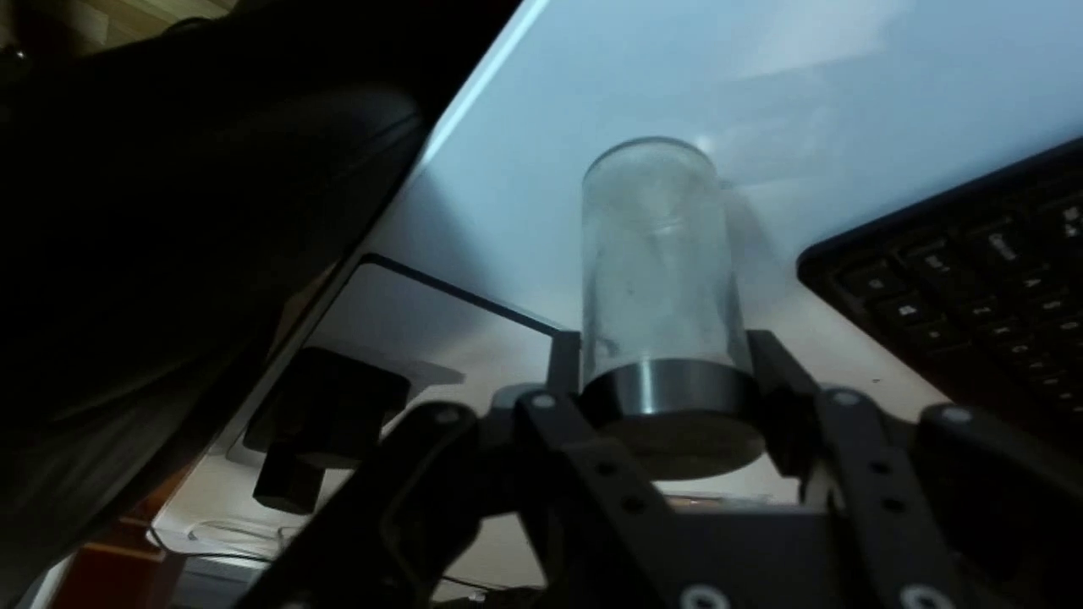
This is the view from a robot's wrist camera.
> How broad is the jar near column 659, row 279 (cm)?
4.1
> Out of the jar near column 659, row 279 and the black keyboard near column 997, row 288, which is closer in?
jar
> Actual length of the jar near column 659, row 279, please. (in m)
0.101
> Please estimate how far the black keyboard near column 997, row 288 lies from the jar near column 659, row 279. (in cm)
14.0
